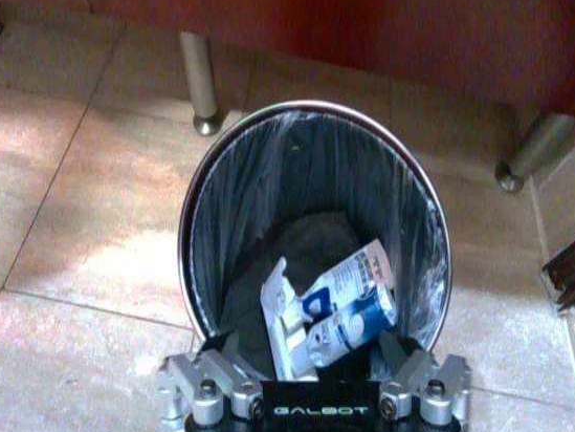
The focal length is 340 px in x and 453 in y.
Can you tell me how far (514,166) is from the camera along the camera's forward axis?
2.040 feet

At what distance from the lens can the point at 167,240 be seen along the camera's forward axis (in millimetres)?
570

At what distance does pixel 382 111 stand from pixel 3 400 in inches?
28.57

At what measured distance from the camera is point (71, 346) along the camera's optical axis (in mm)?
493

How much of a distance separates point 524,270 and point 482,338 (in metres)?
0.137

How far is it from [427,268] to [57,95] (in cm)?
72.4

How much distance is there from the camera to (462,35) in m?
0.426

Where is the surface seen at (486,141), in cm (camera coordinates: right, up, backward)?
(40.8, 11.5, -69.5)

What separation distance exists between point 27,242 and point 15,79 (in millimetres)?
299

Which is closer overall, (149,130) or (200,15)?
(200,15)

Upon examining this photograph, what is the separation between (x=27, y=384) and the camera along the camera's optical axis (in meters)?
0.470

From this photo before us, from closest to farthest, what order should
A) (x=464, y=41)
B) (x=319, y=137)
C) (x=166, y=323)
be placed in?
1. (x=319, y=137)
2. (x=464, y=41)
3. (x=166, y=323)

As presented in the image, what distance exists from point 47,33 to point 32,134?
8.44 inches

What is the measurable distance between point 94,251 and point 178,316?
0.166 m

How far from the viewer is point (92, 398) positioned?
46.7 centimetres

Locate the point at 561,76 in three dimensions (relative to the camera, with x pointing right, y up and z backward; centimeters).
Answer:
(35.7, 13.6, -44.0)

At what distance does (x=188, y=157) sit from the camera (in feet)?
2.097

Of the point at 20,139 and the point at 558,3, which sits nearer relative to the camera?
the point at 558,3

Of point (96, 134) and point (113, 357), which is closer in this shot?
point (113, 357)

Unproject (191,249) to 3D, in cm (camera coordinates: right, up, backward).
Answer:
(-8.6, -2.2, -30.7)

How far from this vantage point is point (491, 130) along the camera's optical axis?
70.6 centimetres

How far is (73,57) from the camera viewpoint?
0.724 meters

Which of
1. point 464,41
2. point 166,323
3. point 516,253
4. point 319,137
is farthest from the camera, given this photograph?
point 516,253
